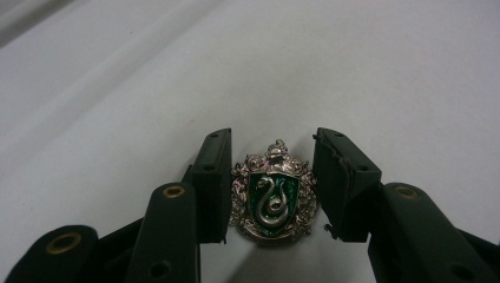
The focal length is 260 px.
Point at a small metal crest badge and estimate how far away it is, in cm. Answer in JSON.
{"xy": [272, 197], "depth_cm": 8.4}
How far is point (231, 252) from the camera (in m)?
0.100
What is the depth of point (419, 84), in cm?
12.7
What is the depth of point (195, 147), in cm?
11.6
